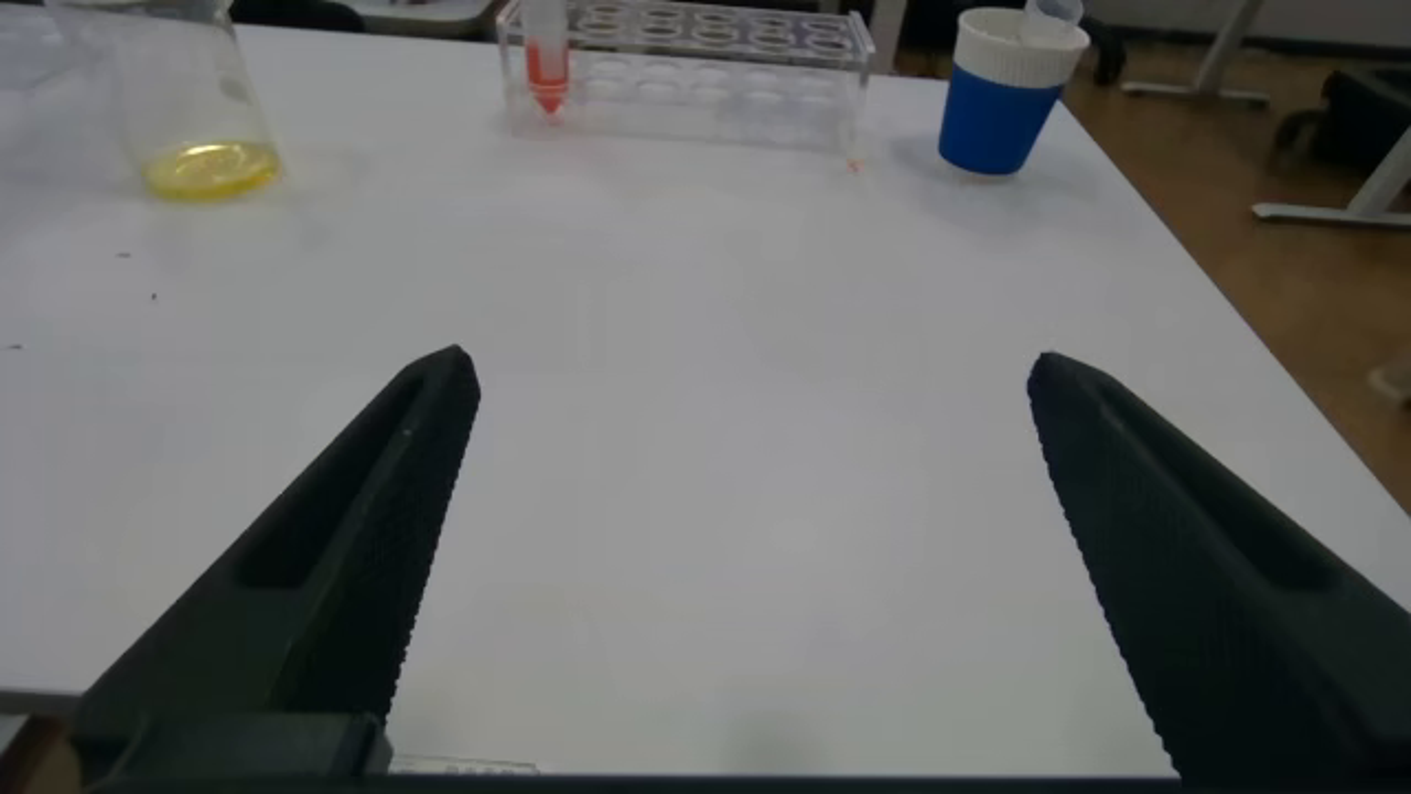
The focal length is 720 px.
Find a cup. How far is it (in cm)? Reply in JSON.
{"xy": [1010, 73], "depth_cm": 42.8}
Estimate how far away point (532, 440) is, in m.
0.296
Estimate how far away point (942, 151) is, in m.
0.494
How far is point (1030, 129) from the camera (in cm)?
45.7
